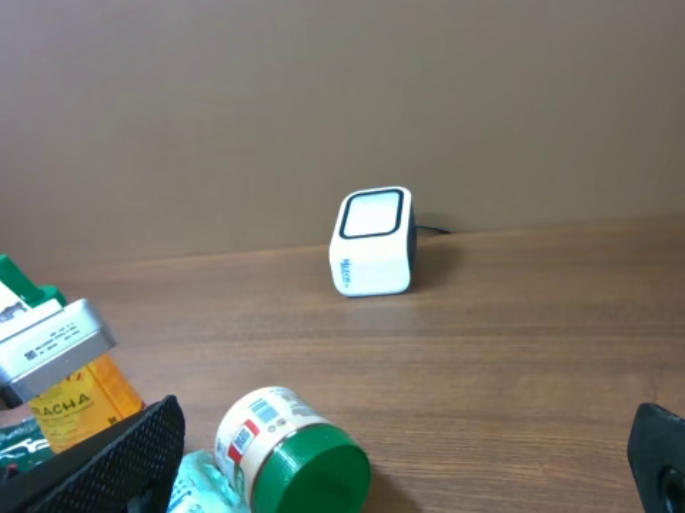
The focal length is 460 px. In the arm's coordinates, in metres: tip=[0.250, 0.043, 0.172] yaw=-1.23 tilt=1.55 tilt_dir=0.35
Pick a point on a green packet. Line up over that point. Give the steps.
Green packet: at (6, 446)
Going straight down, the gripper lands: below the image
Offset right in the image ≈ -0.355 m
Offset up in the image ≈ 0.190 m
Image right, in the arm's axes = (cos(yaw), sin(yaw)) = (cos(-1.23), sin(-1.23)) = (0.334, -0.942)
Image up, in the arm's axes = (-sin(yaw), cos(yaw)) = (0.942, 0.334)
Move = offset right * image right + offset up * image up = -0.355 * (0.334, -0.942) + 0.190 * (0.942, 0.334) = (0.060, 0.398) m
Target = tip + move = (0.250, 0.043) + (0.060, 0.398) = (0.310, 0.441) m
Length of the move = sqrt(0.060^2 + 0.398^2) = 0.402 m
Lined up to begin with (within 0.02 m)? 0.402 >= 0.02, so no
